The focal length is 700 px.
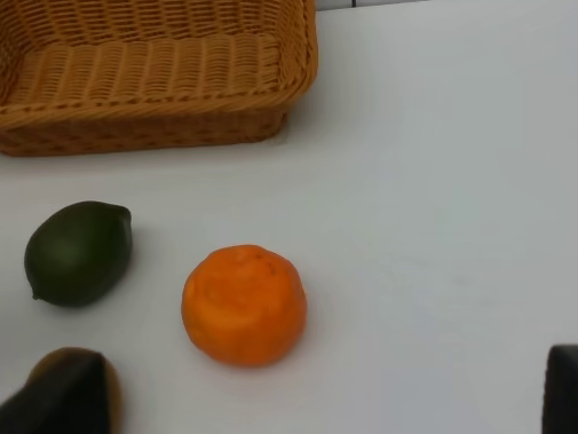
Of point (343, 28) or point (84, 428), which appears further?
point (343, 28)

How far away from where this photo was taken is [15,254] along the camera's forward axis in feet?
1.645

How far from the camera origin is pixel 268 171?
53.9cm

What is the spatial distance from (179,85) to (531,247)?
1.117 feet

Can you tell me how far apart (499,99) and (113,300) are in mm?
346

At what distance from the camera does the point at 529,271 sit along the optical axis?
0.455 metres

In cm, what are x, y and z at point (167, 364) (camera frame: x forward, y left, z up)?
(43.2, 7.4, -9.0)

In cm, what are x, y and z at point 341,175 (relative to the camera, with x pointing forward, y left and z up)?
(53.0, -4.0, 3.1)

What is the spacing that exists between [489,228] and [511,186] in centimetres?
4.7

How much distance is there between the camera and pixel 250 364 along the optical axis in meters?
0.397

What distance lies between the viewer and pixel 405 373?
16.29 inches

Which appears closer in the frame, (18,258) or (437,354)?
(437,354)

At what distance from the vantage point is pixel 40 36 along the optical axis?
26.52 inches

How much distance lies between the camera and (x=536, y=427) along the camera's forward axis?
0.385 metres

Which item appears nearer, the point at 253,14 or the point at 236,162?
the point at 236,162

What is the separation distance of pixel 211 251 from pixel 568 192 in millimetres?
259

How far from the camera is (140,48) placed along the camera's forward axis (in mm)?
675

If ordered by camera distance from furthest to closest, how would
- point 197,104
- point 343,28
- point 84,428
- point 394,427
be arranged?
point 343,28 → point 197,104 → point 394,427 → point 84,428

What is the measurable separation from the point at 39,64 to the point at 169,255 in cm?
28.8

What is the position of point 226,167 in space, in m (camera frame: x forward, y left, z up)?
(0.546, 0.049, 0.039)

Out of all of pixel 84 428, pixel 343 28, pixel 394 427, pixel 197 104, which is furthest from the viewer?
pixel 343 28

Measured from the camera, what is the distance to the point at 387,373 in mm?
415

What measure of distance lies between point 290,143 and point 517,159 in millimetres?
177
